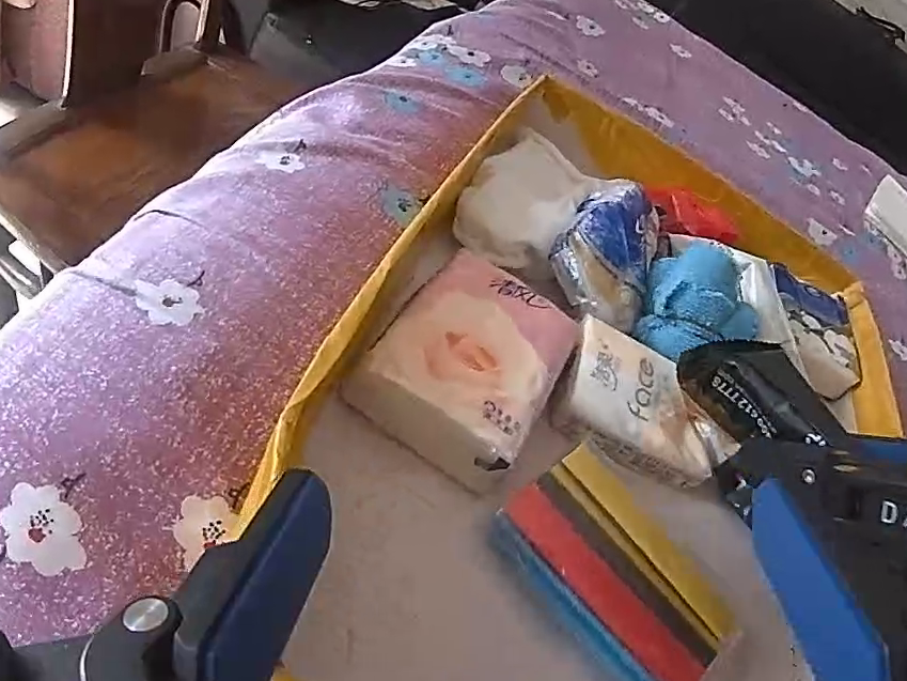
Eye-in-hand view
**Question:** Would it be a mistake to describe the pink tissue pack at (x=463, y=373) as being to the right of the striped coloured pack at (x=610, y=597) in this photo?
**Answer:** yes

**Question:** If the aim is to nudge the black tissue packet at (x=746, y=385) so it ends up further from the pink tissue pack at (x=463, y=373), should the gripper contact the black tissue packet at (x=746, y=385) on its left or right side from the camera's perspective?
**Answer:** left

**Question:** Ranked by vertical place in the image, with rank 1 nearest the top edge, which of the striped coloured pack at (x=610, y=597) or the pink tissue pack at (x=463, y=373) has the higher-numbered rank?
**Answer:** the striped coloured pack

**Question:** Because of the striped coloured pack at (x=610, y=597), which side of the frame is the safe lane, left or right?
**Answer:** left

